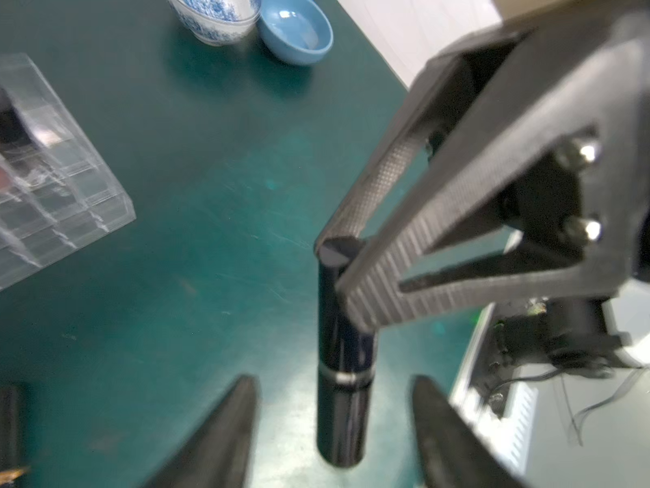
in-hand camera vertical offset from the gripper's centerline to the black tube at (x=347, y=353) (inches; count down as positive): -0.7
